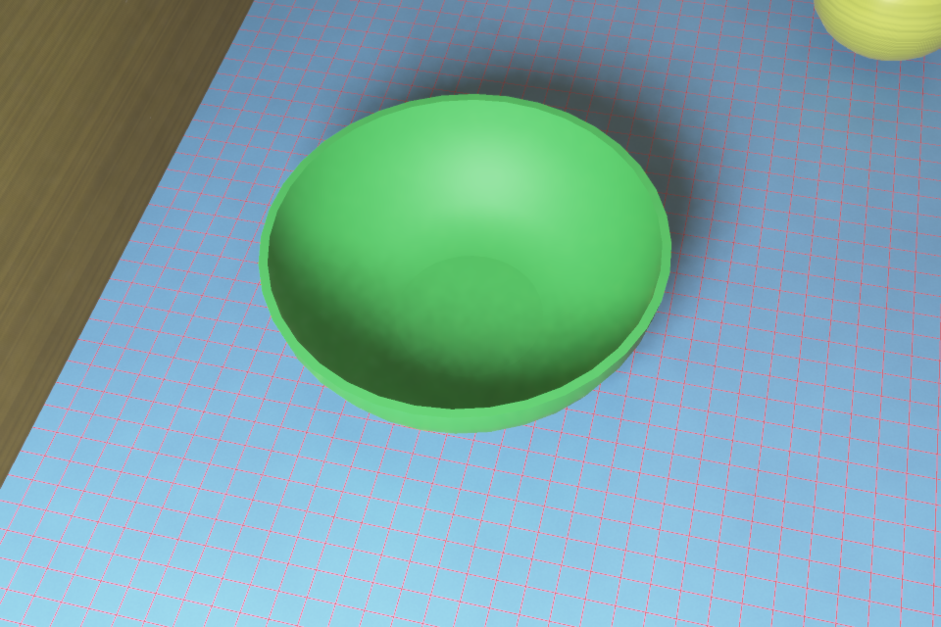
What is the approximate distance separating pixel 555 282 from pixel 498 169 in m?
0.048

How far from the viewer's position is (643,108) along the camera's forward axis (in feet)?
1.616

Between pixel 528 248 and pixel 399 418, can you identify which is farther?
pixel 528 248

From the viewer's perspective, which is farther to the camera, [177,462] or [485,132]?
[485,132]

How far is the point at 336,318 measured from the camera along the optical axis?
422mm

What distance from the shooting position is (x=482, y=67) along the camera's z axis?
510 millimetres

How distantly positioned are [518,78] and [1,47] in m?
0.218

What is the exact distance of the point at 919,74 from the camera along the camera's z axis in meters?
0.498

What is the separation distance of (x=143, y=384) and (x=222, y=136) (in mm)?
120

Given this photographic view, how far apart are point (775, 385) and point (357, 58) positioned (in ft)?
0.751

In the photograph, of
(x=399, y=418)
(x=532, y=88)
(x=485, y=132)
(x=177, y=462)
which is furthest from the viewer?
(x=532, y=88)

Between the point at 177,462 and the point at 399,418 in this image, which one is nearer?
the point at 399,418

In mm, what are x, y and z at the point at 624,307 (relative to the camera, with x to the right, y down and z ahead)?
(53, -2, 410)

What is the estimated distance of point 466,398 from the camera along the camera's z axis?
1.343ft

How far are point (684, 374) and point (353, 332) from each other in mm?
117

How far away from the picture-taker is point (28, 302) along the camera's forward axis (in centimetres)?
39.9

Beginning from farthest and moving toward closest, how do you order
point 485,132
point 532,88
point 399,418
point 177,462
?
point 532,88
point 485,132
point 177,462
point 399,418

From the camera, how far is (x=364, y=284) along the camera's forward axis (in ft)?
1.432

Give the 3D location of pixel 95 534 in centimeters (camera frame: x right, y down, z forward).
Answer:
(-12.2, 7.2, 39.1)

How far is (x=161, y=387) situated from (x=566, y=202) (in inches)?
6.29

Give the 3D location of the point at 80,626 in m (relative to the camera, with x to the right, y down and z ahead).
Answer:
(-0.121, 0.097, 0.373)

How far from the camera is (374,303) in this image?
0.434 meters

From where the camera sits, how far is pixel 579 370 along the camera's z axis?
0.403 metres
